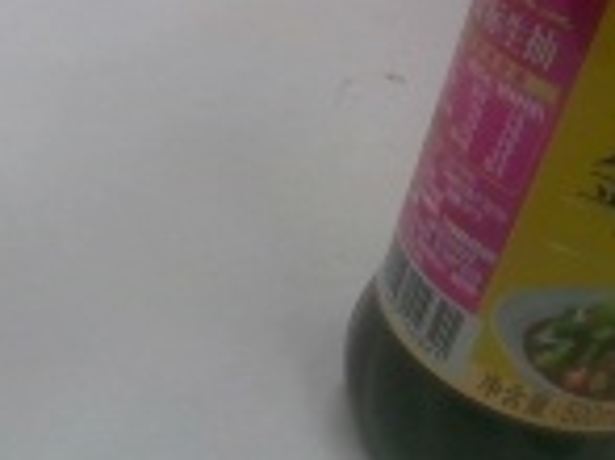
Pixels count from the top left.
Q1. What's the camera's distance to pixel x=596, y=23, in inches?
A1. Roughly 5.8 inches.

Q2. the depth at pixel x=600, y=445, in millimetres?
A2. Depth: 189 millimetres.

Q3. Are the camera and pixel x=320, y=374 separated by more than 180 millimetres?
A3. Yep

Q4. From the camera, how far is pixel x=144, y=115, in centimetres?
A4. Roughly 31.5 centimetres.

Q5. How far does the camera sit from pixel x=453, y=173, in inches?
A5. Roughly 6.9 inches from the viewpoint.

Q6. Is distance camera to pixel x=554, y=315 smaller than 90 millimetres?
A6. Nope

